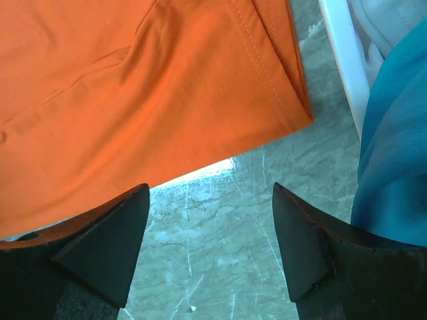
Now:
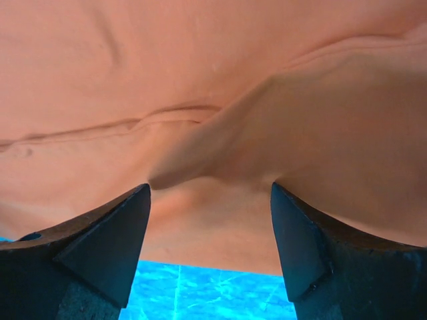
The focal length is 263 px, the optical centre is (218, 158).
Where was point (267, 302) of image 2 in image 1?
[187, 208]
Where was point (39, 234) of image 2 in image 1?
on the gripper
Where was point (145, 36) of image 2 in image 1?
[65, 20]
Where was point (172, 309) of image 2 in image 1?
hidden
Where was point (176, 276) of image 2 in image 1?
hidden
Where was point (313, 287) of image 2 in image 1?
on the gripper
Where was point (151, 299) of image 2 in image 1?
hidden
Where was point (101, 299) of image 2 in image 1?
on the gripper
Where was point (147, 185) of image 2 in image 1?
on the gripper
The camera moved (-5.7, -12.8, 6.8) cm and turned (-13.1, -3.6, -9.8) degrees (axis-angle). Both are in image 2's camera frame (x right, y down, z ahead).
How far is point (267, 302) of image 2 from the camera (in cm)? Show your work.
Match in image 1: (187, 208)
Lens distortion: small
With the camera's turn undone = (187, 208) rotated by (13.1, 3.6, 9.8) degrees = (201, 143)
Disparity in y = 143 - 302 = -159 px
Pixels from centre = 143 - 158 = -15 px
Depth = (focal length * move down - pixels from centre * move ahead) / disparity = (263 * (-12.8) - (-15) * 6.8) / (-159) = (-3366.4 - (-102)) / (-159) = -3264.4 / (-159) = 20.5 cm
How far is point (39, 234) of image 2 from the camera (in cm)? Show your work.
Match in image 1: it moves with the camera, so can't triangulate
Depth by eye ~ 8.0 cm
